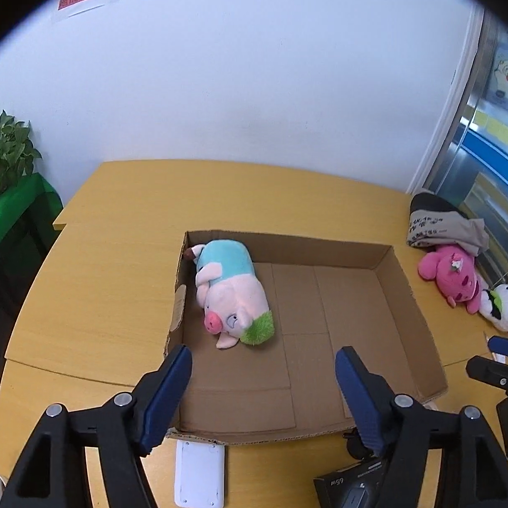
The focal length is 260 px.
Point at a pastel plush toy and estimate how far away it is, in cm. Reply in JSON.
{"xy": [230, 292], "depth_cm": 35.2}
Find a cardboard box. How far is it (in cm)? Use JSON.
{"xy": [334, 294], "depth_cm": 48.8}
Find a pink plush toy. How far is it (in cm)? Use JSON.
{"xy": [449, 264], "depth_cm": 51.8}
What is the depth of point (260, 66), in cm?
58.5
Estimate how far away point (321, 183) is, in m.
0.82
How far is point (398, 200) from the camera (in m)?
0.87
